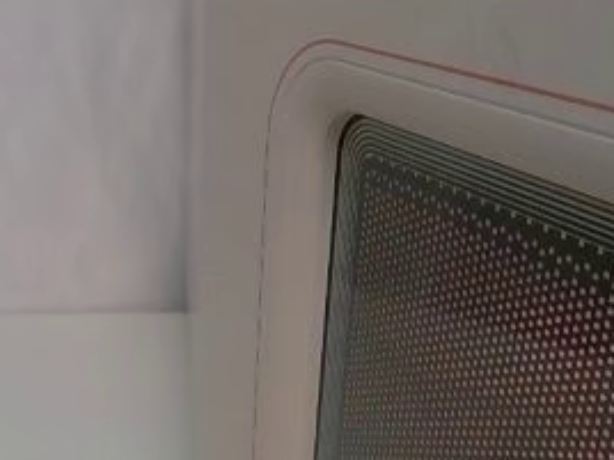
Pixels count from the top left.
Measured from the camera, the spot at x=81, y=307 sits behind the spot at x=184, y=447 by 12.1 cm.
The camera depth at the spot at x=95, y=211 is 54.8 cm.
The distance from the camera to the spot at x=459, y=381 is 19.5 cm.
